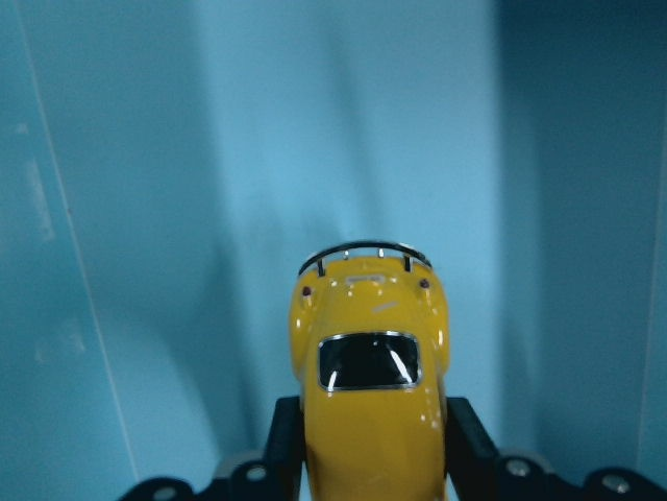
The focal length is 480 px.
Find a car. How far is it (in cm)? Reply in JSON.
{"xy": [369, 315], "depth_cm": 13.1}
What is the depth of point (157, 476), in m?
0.21
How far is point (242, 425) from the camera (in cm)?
20.6
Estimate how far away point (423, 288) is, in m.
0.15
